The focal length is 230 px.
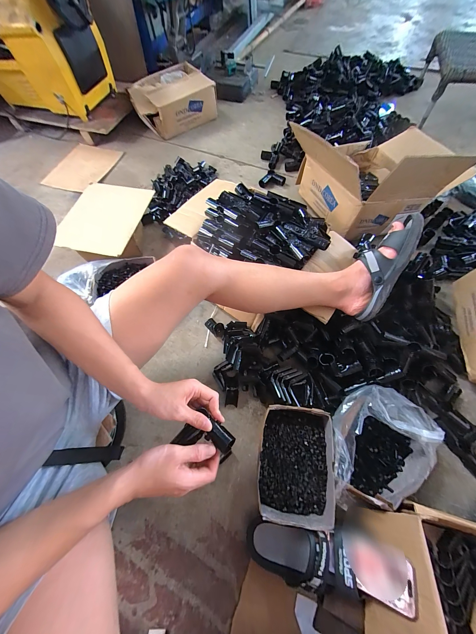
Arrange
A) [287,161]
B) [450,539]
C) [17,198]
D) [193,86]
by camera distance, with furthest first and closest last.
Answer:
[193,86]
[287,161]
[450,539]
[17,198]

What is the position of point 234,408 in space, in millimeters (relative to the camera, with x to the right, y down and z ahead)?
(-8, 242, 606)

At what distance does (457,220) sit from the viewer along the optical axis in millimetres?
797

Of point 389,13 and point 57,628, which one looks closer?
point 57,628

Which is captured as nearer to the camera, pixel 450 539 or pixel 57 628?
pixel 57 628

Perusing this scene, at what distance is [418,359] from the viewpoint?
20.40 inches

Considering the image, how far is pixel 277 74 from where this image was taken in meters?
1.283

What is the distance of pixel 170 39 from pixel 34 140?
935 millimetres

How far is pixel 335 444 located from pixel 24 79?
1855 mm

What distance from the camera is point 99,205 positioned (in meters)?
0.882

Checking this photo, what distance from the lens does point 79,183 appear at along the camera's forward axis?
1.097 m

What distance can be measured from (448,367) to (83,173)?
158.4 centimetres

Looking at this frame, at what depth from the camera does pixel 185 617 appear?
18.05 inches

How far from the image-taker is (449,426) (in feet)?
1.824

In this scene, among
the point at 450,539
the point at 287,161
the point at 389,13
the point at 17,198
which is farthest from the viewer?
the point at 389,13

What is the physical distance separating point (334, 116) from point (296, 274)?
80.9cm

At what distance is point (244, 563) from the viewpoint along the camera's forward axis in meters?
0.481

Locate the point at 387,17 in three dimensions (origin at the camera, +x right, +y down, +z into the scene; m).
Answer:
(1.066, -2.140, 1.641)

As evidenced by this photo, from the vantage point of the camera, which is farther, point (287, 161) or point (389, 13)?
point (389, 13)

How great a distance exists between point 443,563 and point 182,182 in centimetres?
126.5

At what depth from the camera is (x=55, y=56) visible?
948mm

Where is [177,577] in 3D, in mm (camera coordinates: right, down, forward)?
(-126, 542, 479)

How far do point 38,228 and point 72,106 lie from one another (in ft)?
4.259
